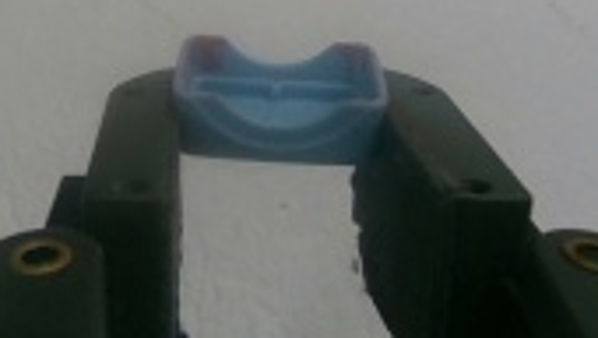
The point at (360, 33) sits 20.6 cm from the camera.
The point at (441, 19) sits 21.6 cm from the camera.
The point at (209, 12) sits 19.9 cm from the camera.
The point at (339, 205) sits 17.0 cm from the camera.
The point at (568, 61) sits 21.6 cm from the camera.
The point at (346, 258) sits 16.3 cm from the camera.
